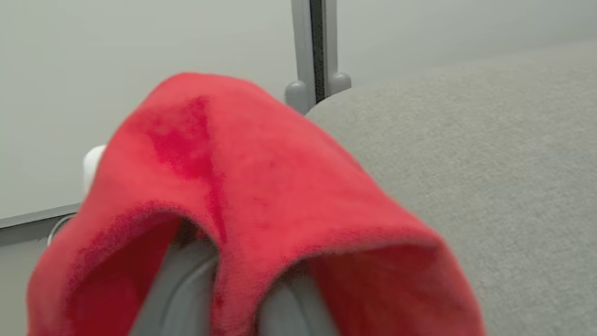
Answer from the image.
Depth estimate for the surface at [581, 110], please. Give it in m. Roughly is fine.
Depth: 0.40 m.
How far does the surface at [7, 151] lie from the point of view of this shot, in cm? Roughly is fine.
About 73 cm from the camera.
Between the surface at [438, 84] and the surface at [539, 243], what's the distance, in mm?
About 235 mm apart.
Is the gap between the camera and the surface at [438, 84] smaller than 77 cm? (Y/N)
Y
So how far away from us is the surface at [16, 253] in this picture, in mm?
Depth: 830 mm.
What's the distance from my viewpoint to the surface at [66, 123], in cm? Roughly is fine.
It's about 73 cm away.
